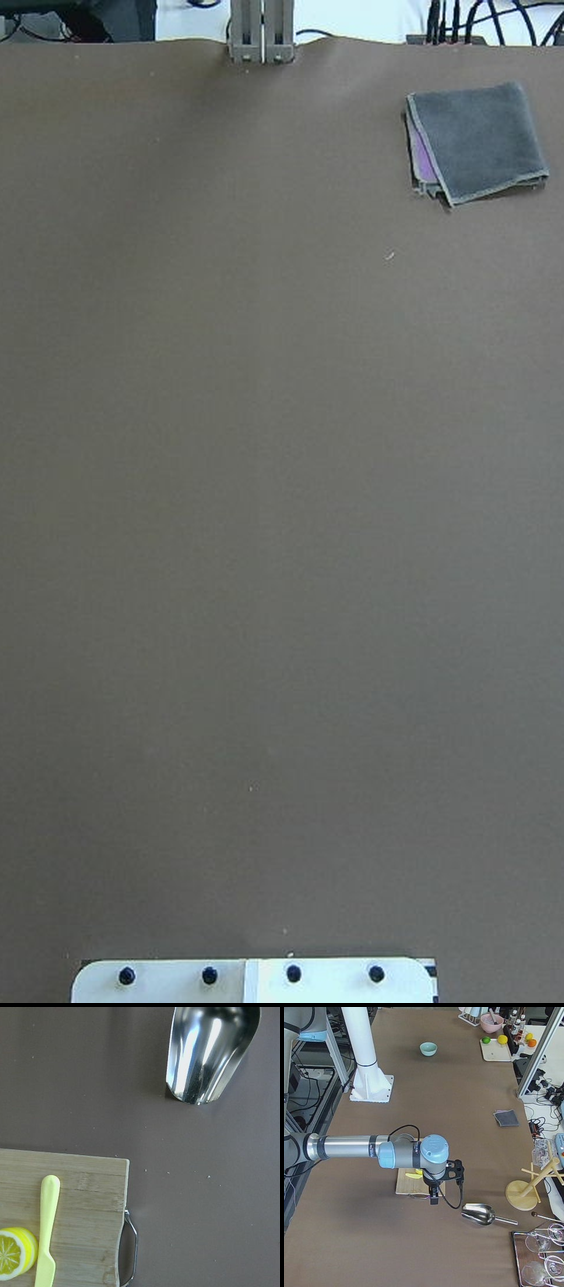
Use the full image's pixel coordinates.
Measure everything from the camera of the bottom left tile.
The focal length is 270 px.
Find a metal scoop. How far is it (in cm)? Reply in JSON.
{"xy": [210, 1050], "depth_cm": 32.7}
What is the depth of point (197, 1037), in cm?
32.7
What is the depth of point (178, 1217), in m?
0.347
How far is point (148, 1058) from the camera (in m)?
0.351
